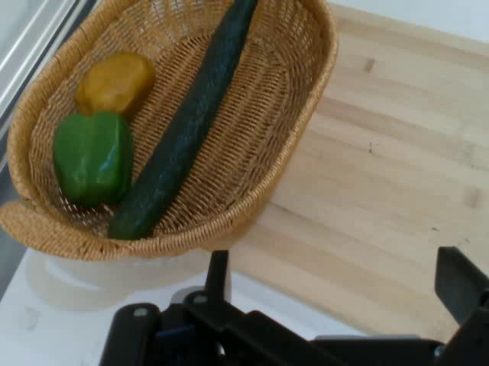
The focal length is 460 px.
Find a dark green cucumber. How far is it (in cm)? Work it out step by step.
Pixel: (157, 186)
Endpoints: (175, 114), (207, 131)
Apparent size = √((207 − 175)² + (131 − 114)²) = 36 px
True size ≈ 3.5 cm
Depth = focal length × true size ÷ apparent size = 460 × 3.5 ÷ 36 = 44.7 cm
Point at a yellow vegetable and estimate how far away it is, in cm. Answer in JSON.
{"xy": [116, 85], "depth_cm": 46.8}
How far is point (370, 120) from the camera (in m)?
0.495
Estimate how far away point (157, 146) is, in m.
0.451
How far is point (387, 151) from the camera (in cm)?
47.5
